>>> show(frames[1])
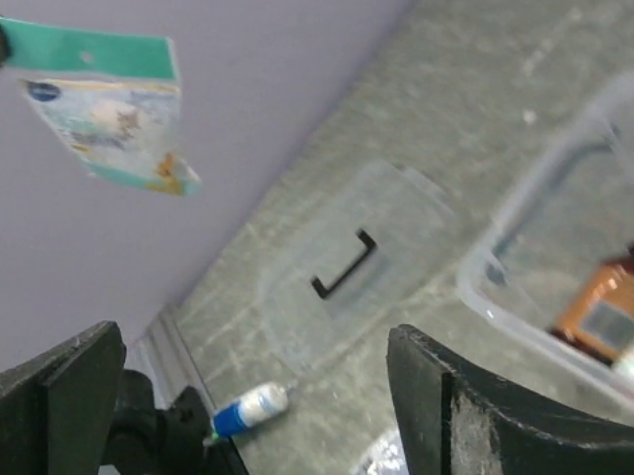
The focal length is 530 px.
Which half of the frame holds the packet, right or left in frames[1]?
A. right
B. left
B.
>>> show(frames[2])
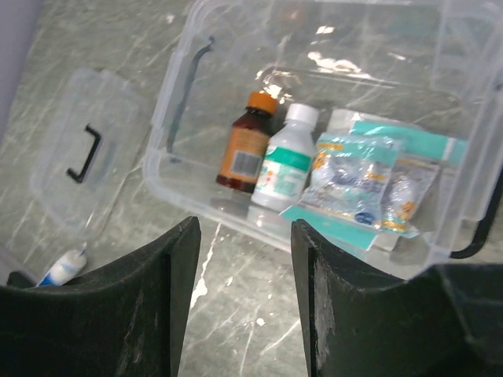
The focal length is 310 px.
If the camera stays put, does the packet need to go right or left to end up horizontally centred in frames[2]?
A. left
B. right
A.
